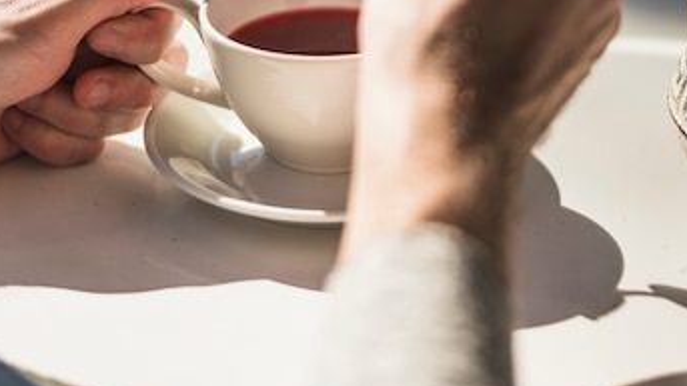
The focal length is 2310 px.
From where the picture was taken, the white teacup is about 95.1 cm away.
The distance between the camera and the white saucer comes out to 100.7 cm.
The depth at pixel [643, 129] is 107.8 cm.
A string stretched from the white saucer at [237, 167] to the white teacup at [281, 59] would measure 7.8 cm.
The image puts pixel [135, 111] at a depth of 102.9 cm.
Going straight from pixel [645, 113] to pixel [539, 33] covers 27.2 cm.
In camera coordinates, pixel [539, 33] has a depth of 83.1 cm.
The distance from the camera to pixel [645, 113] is 109.3 cm.
